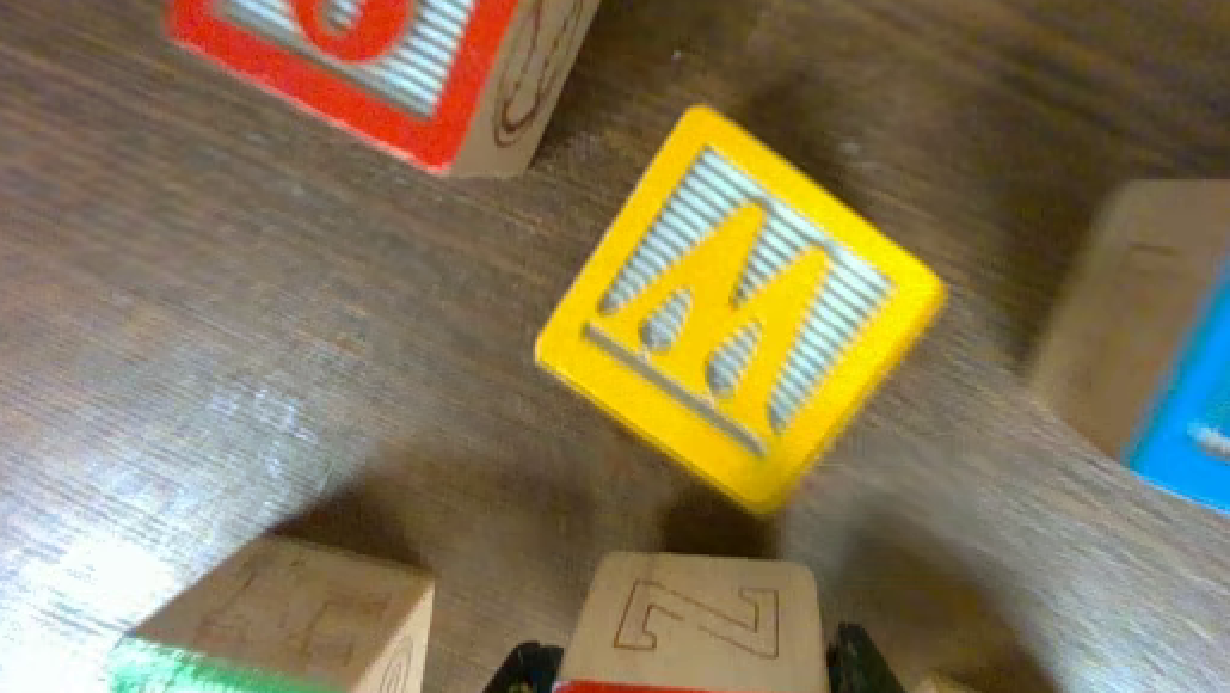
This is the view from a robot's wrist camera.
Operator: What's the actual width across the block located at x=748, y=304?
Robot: Approx. 3.0 centimeters
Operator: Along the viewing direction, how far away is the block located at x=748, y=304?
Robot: Approx. 7.6 centimeters
